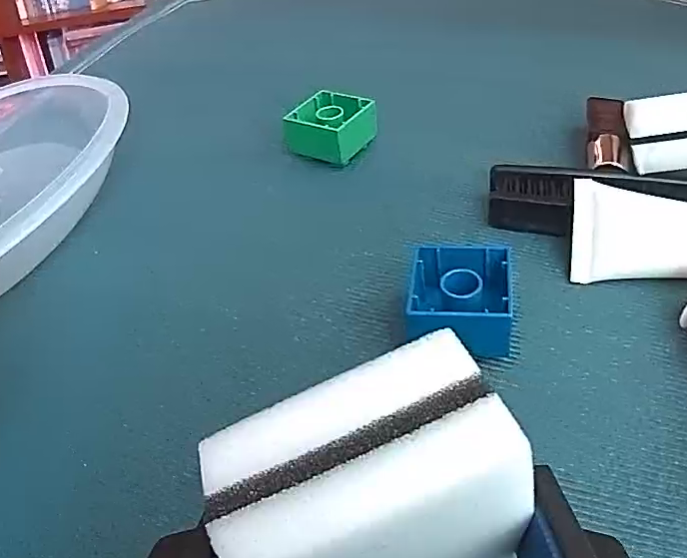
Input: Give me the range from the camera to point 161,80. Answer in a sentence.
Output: From the lens, point 161,80 is about 39.9 cm away.
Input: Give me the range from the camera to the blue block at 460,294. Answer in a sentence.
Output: From the lens, the blue block at 460,294 is about 19.3 cm away.
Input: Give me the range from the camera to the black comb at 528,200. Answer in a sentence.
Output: From the lens, the black comb at 528,200 is about 22.2 cm away.
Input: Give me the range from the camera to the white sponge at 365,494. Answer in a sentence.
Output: From the lens, the white sponge at 365,494 is about 8.3 cm away.
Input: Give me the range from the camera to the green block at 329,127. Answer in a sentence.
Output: From the lens, the green block at 329,127 is about 26.5 cm away.
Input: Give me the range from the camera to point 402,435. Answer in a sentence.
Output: From the lens, point 402,435 is about 8.7 cm away.
